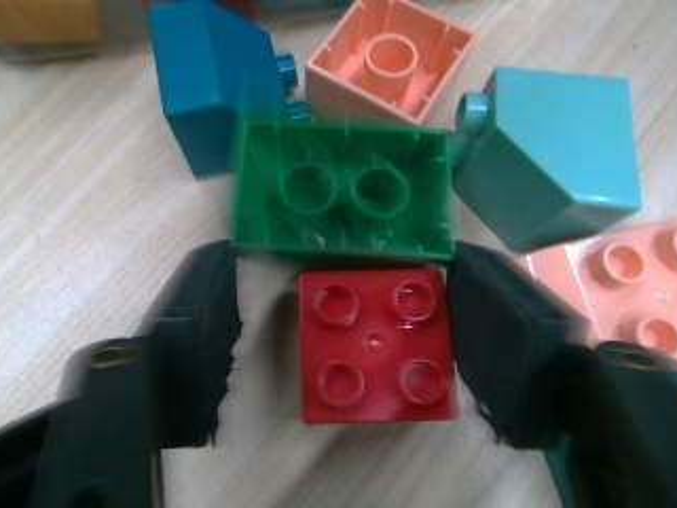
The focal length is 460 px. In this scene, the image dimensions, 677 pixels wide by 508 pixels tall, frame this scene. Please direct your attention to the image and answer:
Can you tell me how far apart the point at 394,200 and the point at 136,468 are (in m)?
0.060

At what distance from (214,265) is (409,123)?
0.189 ft

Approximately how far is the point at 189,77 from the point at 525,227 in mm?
87

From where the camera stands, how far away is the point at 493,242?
0.127 metres

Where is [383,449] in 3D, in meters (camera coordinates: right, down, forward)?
(0.011, 0.046, 0.109)

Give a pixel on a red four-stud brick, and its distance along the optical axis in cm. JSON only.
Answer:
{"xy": [377, 346], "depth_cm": 8.6}

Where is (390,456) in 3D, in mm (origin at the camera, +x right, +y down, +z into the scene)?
(12, 48, 109)

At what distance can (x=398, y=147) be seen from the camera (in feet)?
0.287

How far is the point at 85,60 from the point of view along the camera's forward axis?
5.42 inches

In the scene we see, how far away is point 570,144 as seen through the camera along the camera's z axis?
3.97 inches

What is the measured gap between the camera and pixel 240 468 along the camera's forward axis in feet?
0.348

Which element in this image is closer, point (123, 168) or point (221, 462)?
point (221, 462)

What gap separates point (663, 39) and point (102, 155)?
175mm

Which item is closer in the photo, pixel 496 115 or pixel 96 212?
pixel 496 115

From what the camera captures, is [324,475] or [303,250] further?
[324,475]

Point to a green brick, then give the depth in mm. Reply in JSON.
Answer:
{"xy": [341, 191], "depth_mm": 86}

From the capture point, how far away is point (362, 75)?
0.118m

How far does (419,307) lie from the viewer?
3.50 inches

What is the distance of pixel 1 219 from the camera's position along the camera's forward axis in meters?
0.121

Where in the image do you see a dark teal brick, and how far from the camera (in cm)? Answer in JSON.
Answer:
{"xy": [206, 79], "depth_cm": 10.1}
